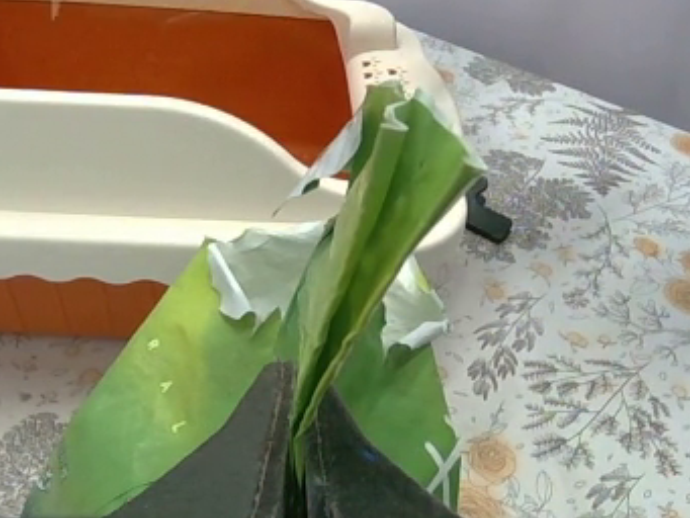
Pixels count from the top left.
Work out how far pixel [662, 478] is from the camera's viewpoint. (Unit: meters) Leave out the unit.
0.44
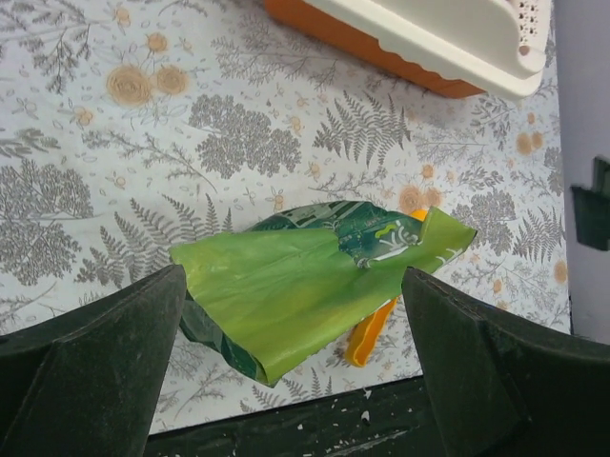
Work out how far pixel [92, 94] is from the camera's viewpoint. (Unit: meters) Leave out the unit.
0.34
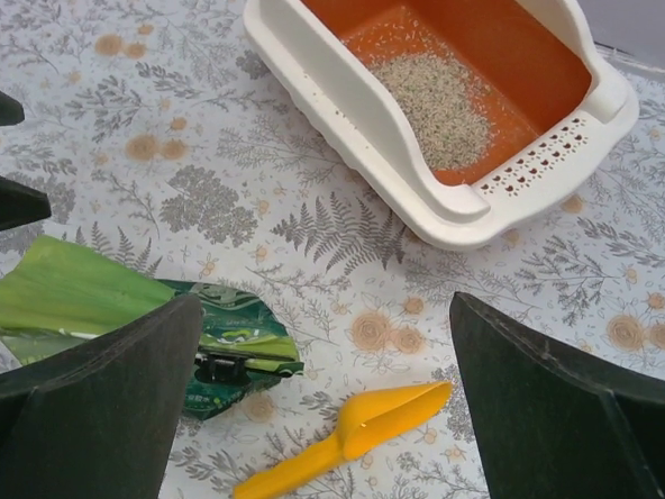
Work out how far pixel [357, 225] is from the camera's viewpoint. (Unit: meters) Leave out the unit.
0.52
